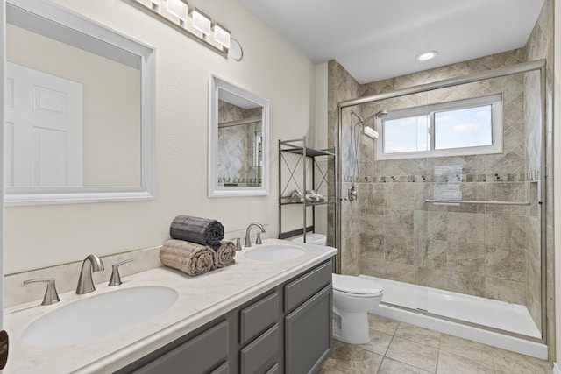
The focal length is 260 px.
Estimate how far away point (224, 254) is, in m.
1.35
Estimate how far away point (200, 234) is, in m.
1.31
